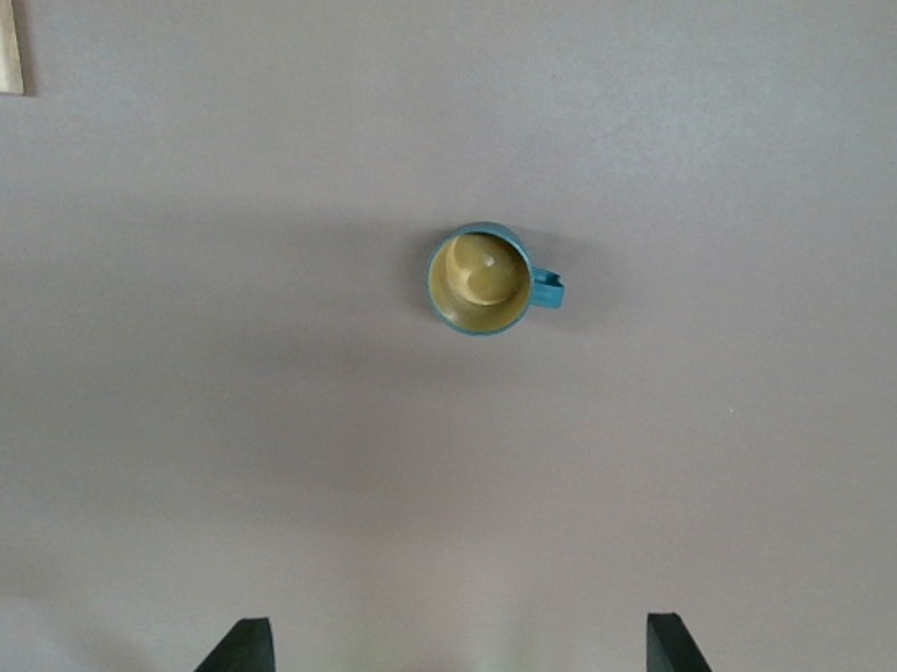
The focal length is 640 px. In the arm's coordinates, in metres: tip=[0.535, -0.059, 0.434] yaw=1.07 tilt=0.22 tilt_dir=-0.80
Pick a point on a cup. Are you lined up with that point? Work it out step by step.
Cup: at (482, 277)
Where the gripper would land: (513, 328)
Gap right in the picture ≈ -0.030 m
Gap up in the picture ≈ 0.027 m
Picture right, in the arm's axes = (cos(yaw), sin(yaw)) = (cos(1.07), sin(1.07)) = (0.480, 0.877)
Picture up, in the arm's axes = (-sin(yaw), cos(yaw)) = (-0.877, 0.480)
Move = gap right × picture right + gap up × picture up = -0.030 × (0.480, 0.877) + 0.027 × (-0.877, 0.480) = (-0.038, -0.013) m
New position = tip + move = (0.535, -0.059) + (-0.038, -0.013) = (0.497, -0.072) m
Length of the move = √((-0.038)² + (-0.013)²) = 0.040 m
Lined up (within 0.02 m)? 0.040 ≥ 0.02, so no
